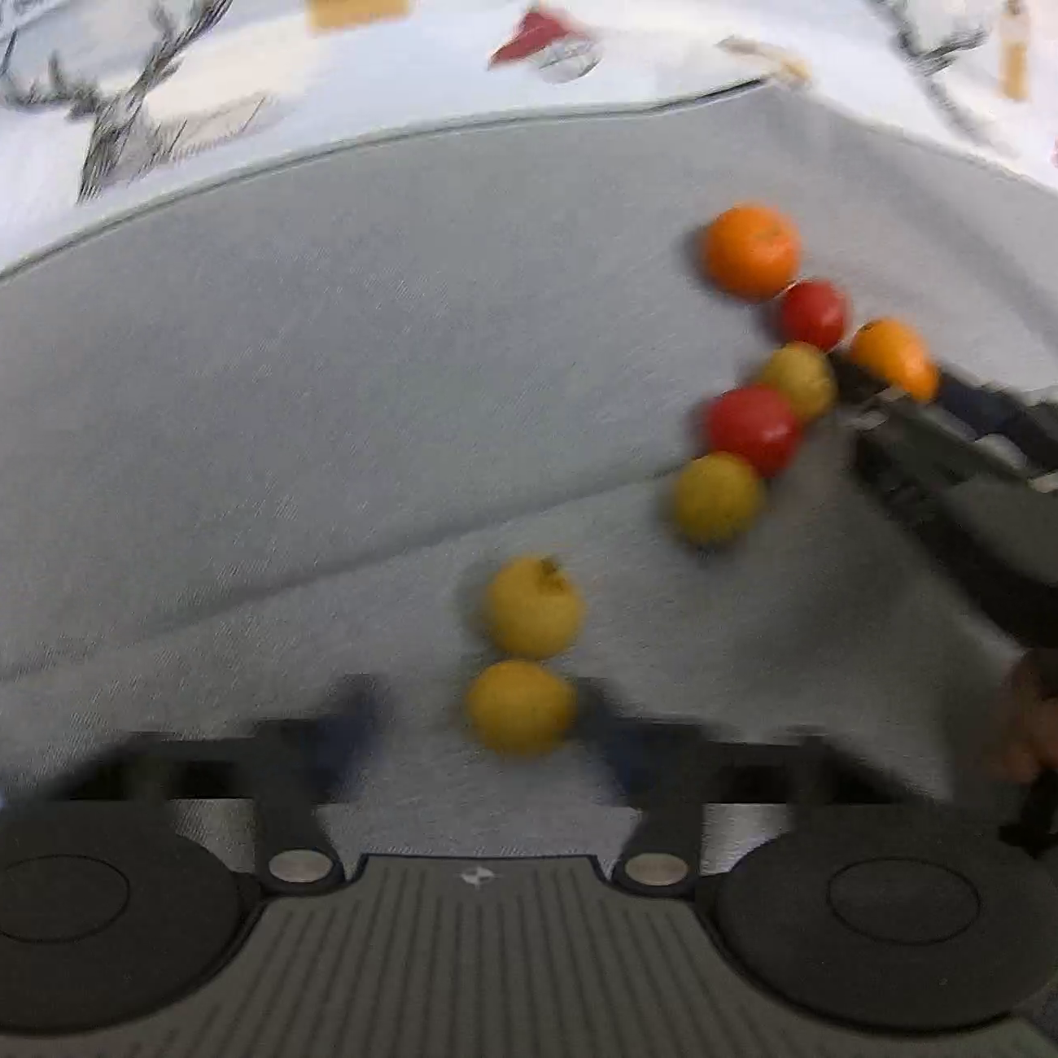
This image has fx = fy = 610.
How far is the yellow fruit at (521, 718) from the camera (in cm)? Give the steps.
Real span ≈ 2.3 cm
Edges: (521, 660), (521, 755)
Span in pixels = 755 - 660 = 95 px
Distance = focal length · real span / span in pixels = 610 · 2.3 / 95 = 14.8 cm
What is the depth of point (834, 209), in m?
0.22
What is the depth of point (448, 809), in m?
0.15
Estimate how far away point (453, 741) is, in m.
0.15
